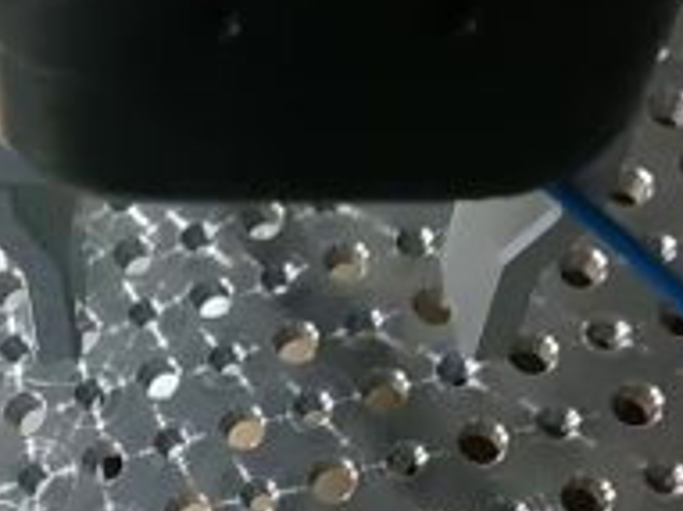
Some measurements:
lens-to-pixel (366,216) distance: 23 cm
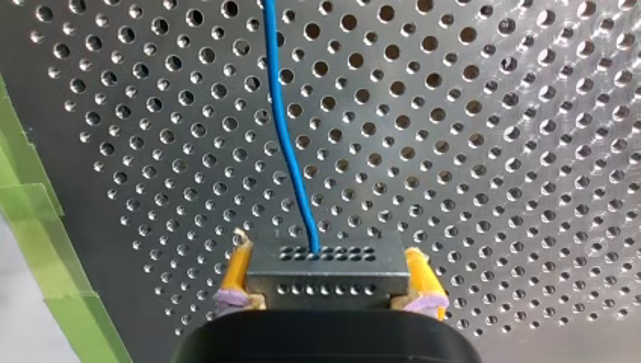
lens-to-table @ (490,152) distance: 28 cm
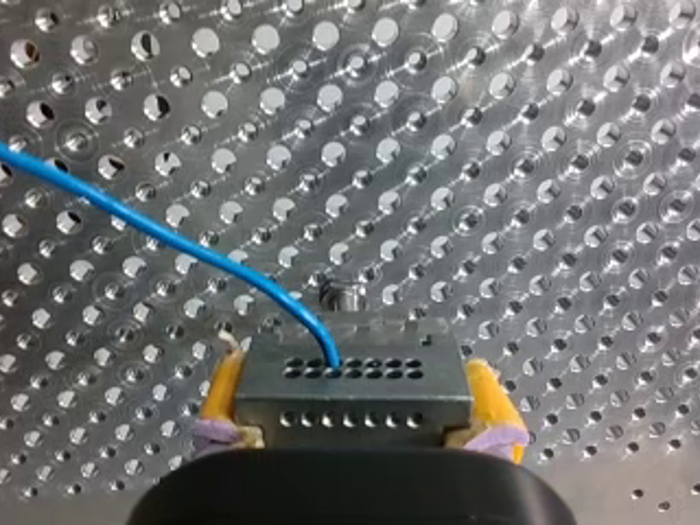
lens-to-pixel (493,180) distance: 25 cm
